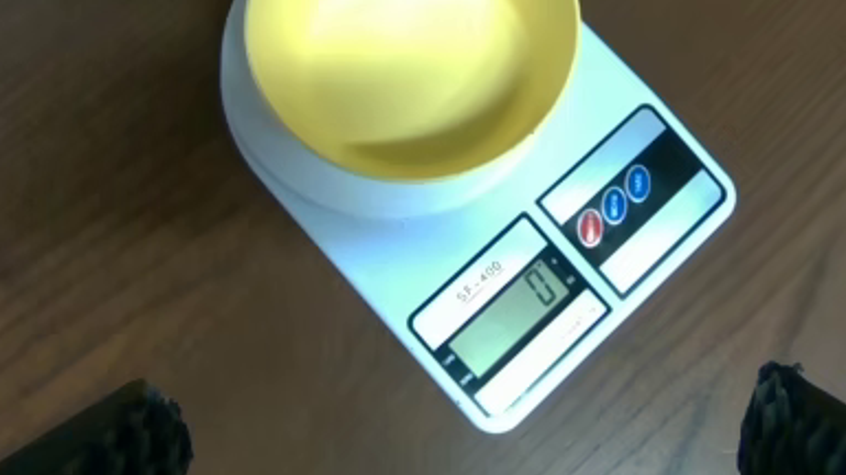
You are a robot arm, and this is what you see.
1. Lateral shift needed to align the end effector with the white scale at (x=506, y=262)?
right by 18 mm
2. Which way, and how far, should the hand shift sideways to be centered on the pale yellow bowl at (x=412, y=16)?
left by 22 mm
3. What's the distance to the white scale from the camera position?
298 mm
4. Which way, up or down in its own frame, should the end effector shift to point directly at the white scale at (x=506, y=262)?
down
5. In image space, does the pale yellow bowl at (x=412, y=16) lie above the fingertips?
yes
